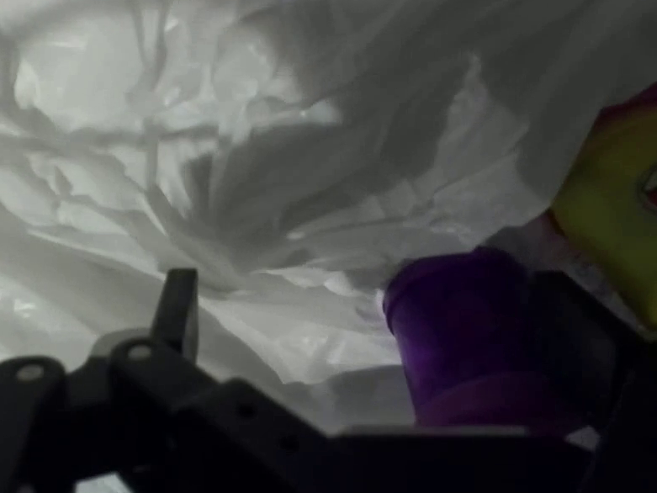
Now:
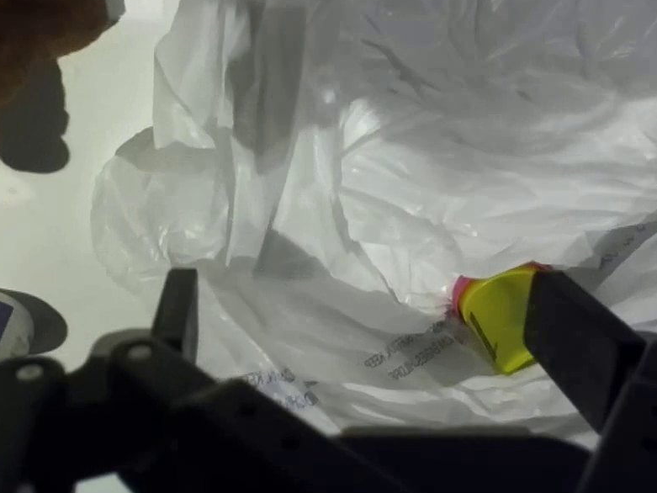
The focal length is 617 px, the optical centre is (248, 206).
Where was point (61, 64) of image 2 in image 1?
out of view
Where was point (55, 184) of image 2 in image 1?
out of view
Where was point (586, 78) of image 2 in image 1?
out of view
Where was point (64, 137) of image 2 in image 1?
out of view
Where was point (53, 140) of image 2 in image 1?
out of view
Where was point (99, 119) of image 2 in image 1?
out of view
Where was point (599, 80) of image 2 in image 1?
out of view
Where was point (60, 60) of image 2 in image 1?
out of view
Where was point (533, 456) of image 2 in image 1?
on the gripper
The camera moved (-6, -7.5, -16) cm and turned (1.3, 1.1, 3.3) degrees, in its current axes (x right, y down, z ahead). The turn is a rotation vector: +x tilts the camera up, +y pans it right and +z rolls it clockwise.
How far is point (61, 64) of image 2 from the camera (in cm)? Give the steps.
Same point in image 1: out of view, so can't triangulate
Estimated depth: about 25.0 cm
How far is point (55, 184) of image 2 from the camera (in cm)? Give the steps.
Same point in image 1: out of view, so can't triangulate
Estimated depth: about 28.2 cm
